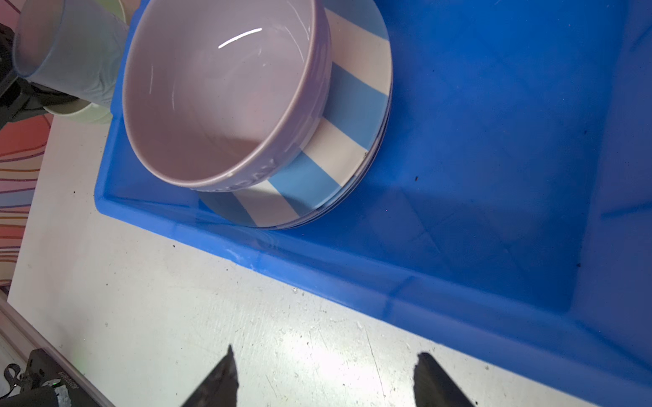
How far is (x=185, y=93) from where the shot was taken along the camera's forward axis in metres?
0.229

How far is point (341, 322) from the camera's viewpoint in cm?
23.4

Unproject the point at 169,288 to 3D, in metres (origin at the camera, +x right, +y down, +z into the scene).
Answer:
(-0.180, 0.092, 0.322)

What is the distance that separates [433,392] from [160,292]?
13.28 inches

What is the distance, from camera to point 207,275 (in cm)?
30.2

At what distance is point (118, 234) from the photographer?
376mm

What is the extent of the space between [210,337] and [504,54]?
0.348 metres

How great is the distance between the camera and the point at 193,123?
0.752 ft

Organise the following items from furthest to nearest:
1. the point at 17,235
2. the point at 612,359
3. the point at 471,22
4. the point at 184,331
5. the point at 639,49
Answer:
the point at 17,235
the point at 184,331
the point at 471,22
the point at 639,49
the point at 612,359

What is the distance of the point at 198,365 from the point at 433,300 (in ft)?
0.866

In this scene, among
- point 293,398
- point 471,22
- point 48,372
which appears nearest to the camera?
point 471,22

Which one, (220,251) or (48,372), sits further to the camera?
(48,372)

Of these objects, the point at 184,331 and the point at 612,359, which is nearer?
the point at 612,359

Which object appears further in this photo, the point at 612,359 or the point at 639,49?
the point at 639,49

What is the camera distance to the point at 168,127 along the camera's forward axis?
0.706 feet

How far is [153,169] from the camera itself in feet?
0.590

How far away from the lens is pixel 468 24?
21.9cm

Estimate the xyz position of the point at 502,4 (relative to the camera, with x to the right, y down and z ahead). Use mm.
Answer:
(131, -138, 211)

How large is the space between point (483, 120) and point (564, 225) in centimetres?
8.4

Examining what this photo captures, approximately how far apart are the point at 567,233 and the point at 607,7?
0.140 m

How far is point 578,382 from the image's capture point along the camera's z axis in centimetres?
9.8

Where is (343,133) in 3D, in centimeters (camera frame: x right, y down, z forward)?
(1.2, -4.7, 20.4)

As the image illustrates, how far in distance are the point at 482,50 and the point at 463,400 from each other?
0.225 metres
